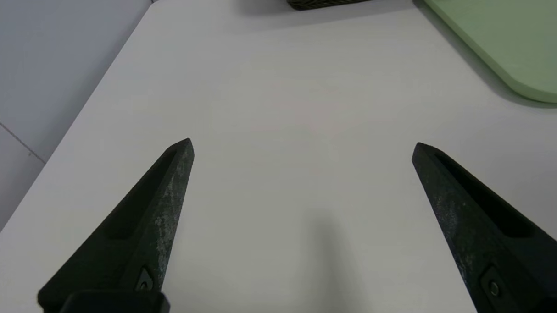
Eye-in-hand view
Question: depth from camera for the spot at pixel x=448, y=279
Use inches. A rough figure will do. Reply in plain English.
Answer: The distance from the camera to the spot at pixel x=448, y=279 comes out to 6 in.

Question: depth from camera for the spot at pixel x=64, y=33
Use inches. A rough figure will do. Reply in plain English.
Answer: The distance from the camera to the spot at pixel x=64, y=33 comes out to 13 in.

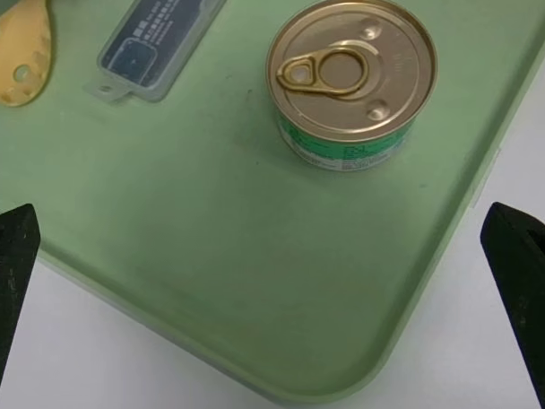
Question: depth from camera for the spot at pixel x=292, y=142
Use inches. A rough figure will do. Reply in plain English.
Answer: The distance from the camera to the spot at pixel x=292, y=142 comes out to 10 in.

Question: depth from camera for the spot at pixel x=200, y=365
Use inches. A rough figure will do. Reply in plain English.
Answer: The distance from the camera to the spot at pixel x=200, y=365 comes out to 10 in.

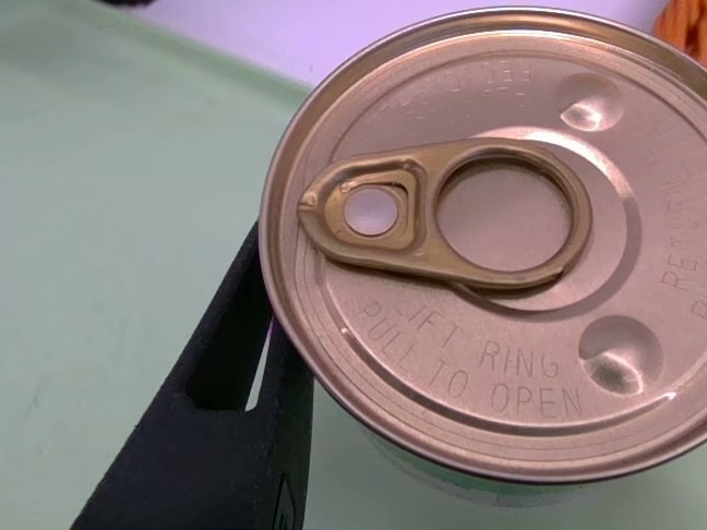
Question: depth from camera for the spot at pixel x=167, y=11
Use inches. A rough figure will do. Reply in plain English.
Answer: The distance from the camera to the spot at pixel x=167, y=11 comes out to 13 in.

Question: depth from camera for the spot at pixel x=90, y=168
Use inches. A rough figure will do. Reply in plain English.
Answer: The distance from the camera to the spot at pixel x=90, y=168 comes out to 11 in.

